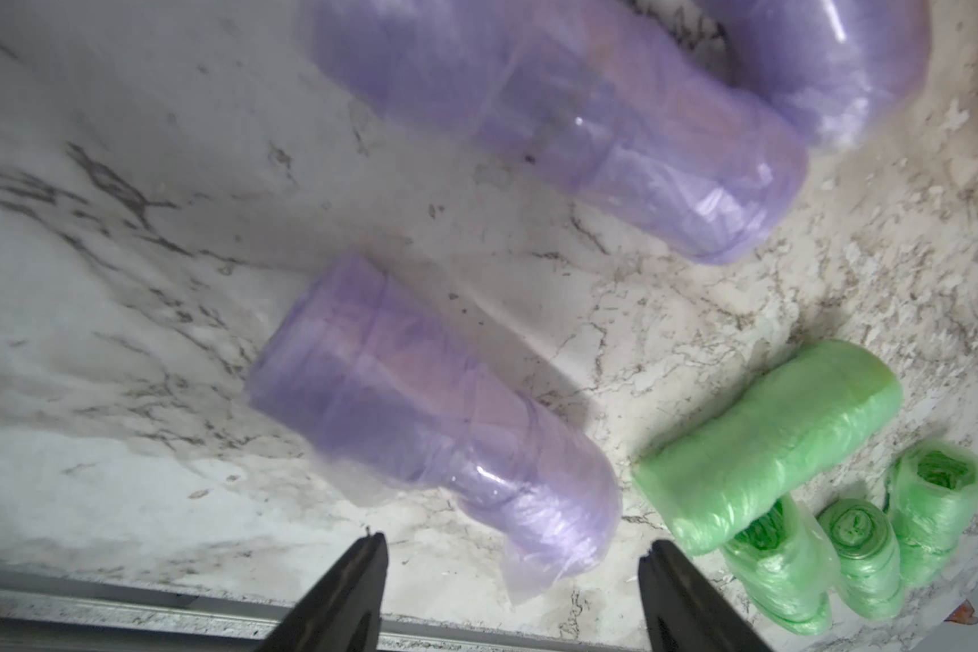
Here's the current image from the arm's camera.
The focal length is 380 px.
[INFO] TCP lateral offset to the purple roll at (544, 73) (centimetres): right: 0.6
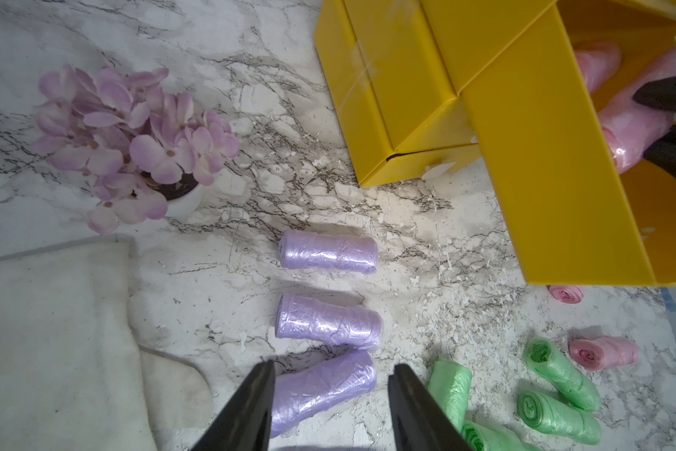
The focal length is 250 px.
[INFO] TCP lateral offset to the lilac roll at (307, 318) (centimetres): left: 2.0
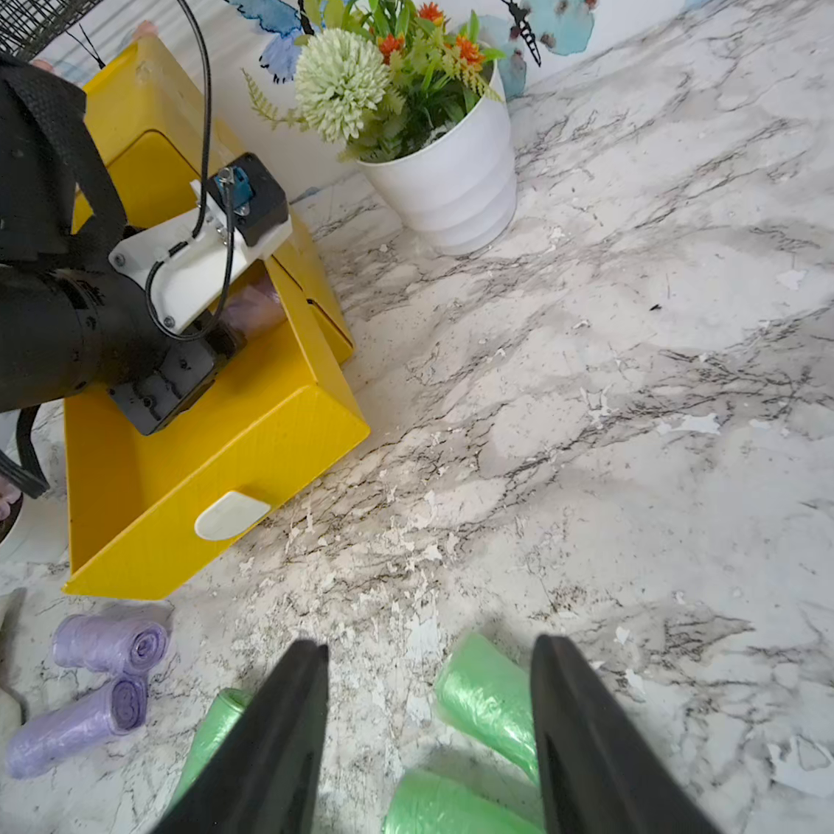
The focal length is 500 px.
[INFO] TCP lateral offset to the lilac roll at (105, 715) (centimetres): left: 22.4
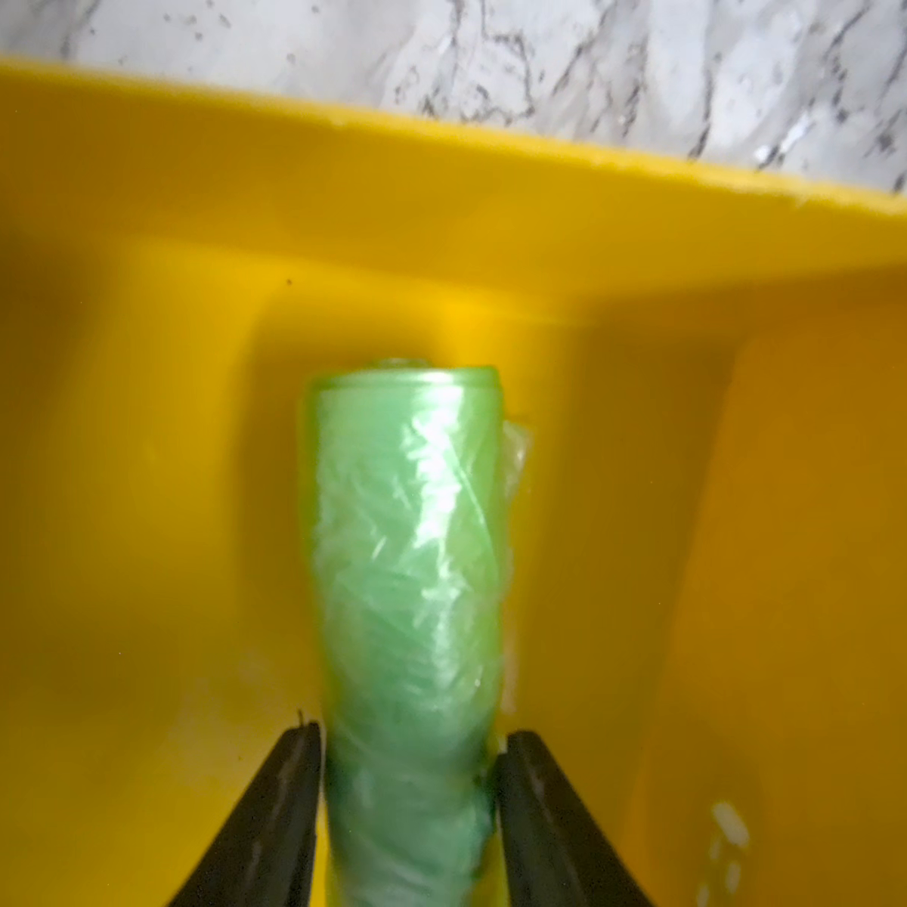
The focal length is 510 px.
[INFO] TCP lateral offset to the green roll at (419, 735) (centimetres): right: 0.2
